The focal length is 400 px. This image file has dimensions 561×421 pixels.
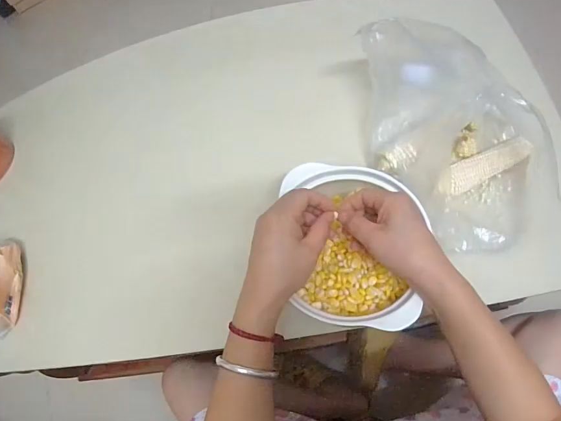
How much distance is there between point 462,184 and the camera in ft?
1.58

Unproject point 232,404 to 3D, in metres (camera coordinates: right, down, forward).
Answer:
(-0.047, 0.173, 0.328)

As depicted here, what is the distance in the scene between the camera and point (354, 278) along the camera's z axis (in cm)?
42.3

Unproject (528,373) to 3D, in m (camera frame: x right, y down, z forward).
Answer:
(0.229, 0.143, 0.291)

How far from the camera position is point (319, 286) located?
16.76 inches

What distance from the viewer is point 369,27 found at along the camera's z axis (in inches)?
16.82

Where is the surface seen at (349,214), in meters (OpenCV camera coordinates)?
(0.068, 0.003, 0.391)

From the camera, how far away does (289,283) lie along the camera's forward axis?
1.186ft

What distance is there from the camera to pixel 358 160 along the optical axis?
569 mm

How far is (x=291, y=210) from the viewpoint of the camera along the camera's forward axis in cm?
36.7

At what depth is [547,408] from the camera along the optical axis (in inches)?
10.84

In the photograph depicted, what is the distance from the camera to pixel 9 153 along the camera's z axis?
0.67m
